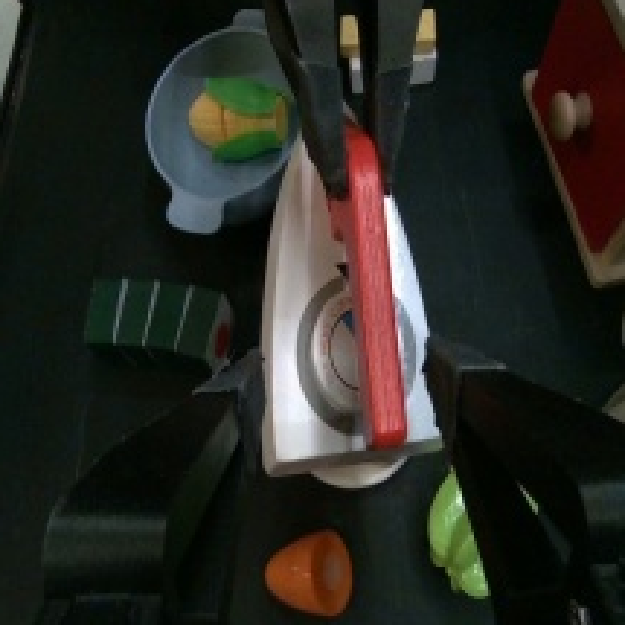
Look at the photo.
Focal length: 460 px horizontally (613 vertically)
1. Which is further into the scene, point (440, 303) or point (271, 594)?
Point (440, 303)
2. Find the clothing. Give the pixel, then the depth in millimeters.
No clothing in view
